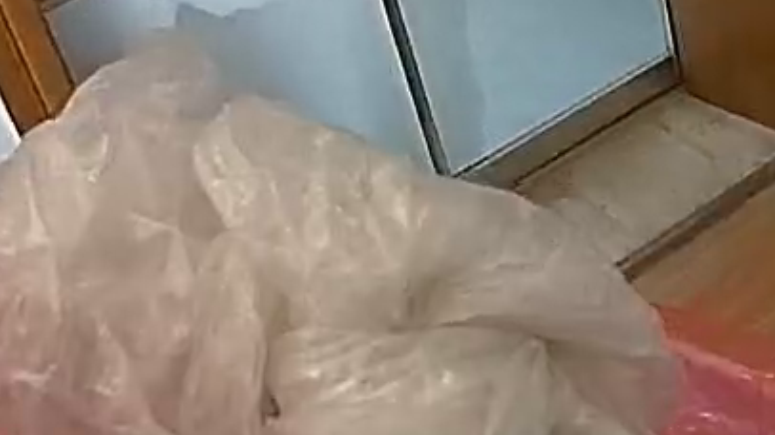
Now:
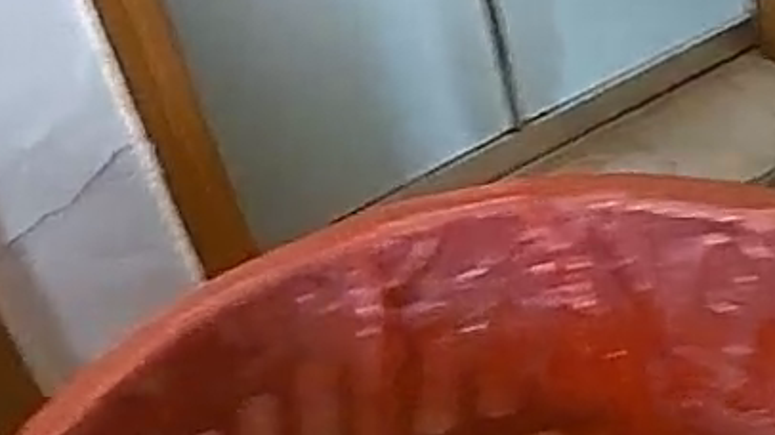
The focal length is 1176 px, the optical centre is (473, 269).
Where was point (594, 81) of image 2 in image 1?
[517, 131]
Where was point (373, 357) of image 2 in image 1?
out of view
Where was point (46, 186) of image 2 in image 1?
out of view
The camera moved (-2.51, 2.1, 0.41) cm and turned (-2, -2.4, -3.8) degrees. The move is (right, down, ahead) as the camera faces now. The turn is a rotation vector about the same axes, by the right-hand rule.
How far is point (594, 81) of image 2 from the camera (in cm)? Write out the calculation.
Match in image 1: (517, 131)
Lens distortion: small
Corrected for the turn = (517, 131) rotated by (2, 2.4, 3.8) degrees = (577, 94)
Shift in x = 577 − 594 = -17 px
Pixels from centre = 577 − 473 = 104 px
Depth = (focal length × move right − pixels from centre × move ahead) ÷ shift = (1176 × (-2.51) − 104 × 0.41) ÷ (-17) = (-2951.76 − 42.64) ÷ (-17) = -2994.4 ÷ (-17) = 176.1 cm
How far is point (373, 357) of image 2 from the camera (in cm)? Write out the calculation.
Match in image 1: out of view, so can't triangulate
Estimated depth ≈ 33.4 cm
